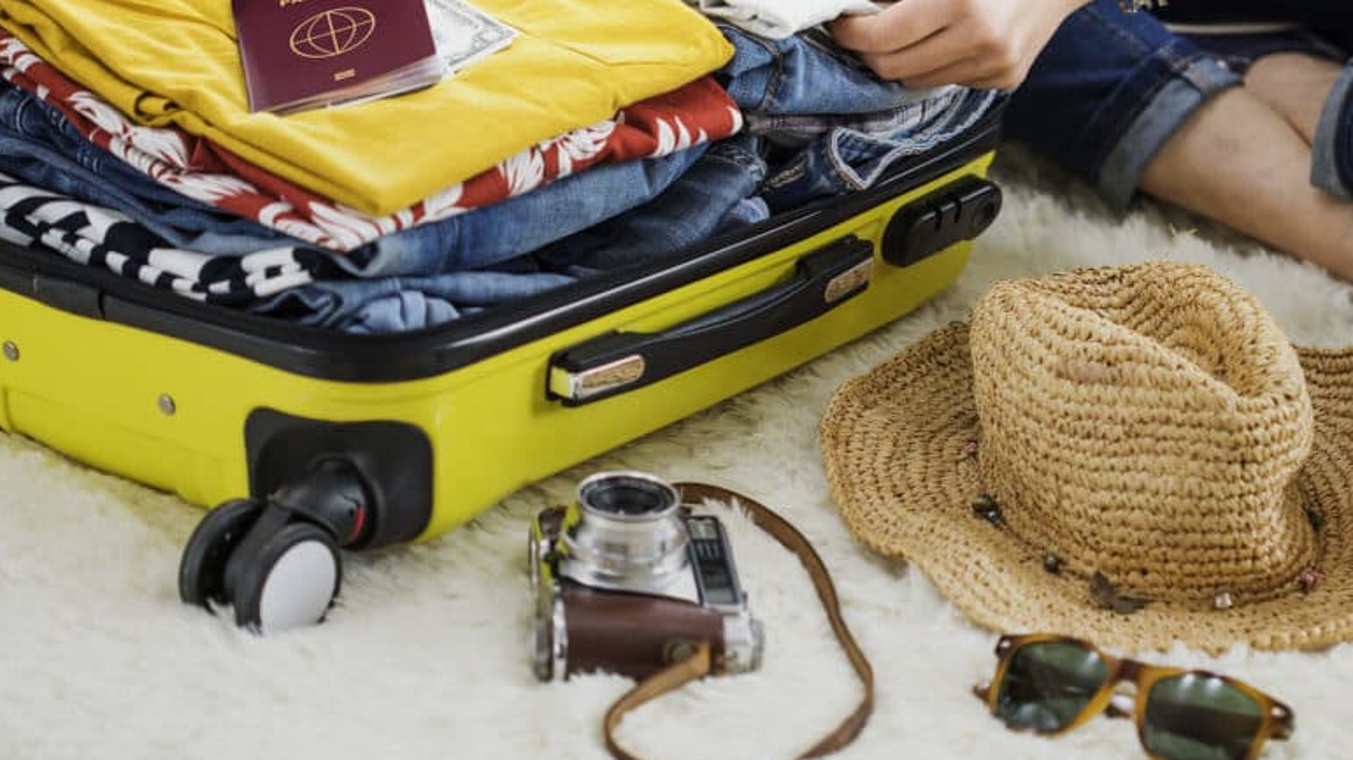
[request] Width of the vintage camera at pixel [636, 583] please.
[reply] Approximately 0.4 feet
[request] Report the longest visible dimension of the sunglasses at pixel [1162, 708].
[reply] Approximately 0.5 feet
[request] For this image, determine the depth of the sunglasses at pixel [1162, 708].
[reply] Approximately 4.7 feet
